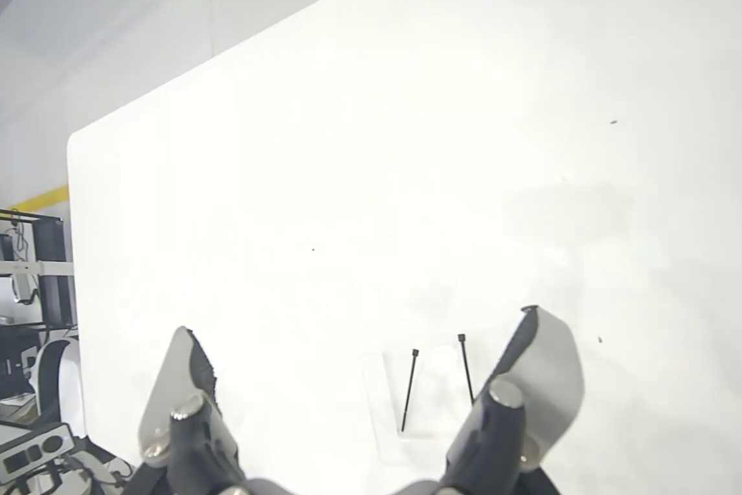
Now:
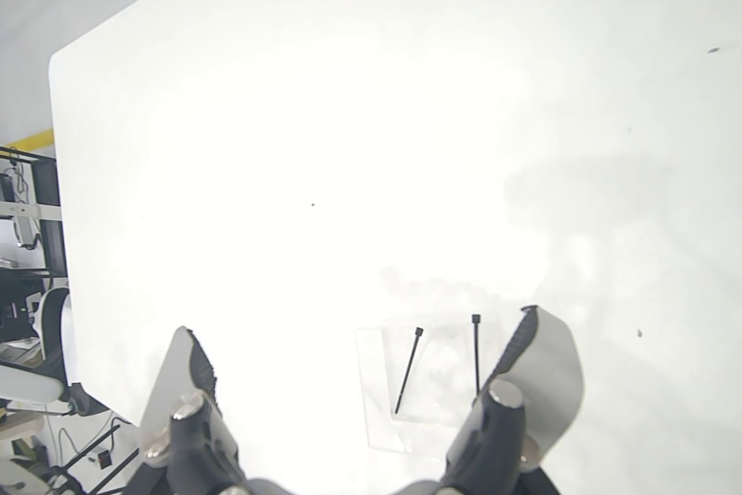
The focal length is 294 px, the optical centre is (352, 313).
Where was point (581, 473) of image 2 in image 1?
[573, 470]
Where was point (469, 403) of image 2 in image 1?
[467, 415]
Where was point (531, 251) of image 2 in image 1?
[502, 276]
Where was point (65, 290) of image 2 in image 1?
[63, 342]
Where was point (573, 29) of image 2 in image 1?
[511, 107]
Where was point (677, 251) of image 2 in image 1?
[618, 269]
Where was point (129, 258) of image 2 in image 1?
[141, 306]
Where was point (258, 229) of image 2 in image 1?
[264, 272]
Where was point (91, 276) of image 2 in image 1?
[102, 325]
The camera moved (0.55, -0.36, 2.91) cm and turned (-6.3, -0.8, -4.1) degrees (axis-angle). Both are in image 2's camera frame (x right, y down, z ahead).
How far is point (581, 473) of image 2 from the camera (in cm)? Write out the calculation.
Same point in image 1: (573, 470)
Lens distortion: small
With the camera's turn undone = (573, 470) rotated by (6.3, 0.8, 4.1) degrees = (557, 446)
Shift in y = 446 − 473 = -27 px
Pixels from centre = 446 − 313 = 133 px
Depth = (focal length × move down − pixels from centre × move ahead) ÷ shift = (294 × (-0.36) − 133 × 2.91) ÷ (-27) = (-105.84 − 387.03) ÷ (-27) = -492.87 ÷ (-27) = 18.3 cm
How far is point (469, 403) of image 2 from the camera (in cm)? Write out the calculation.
Same point in image 1: (467, 415)
Lens distortion: small
With the camera's turn undone = (467, 415) rotated by (6.3, 0.8, 4.1) degrees = (462, 388)
Shift in y = 388 − 403 = -15 px
Pixels from centre = 388 − 313 = 75 px
Depth = (focal length × move down − pixels from centre × move ahead) ÷ shift = (294 × (-0.36) − 75 × 2.91) ÷ (-15) = (-105.84 − 218.25) ÷ (-15) = -324.09 ÷ (-15) = 21.6 cm
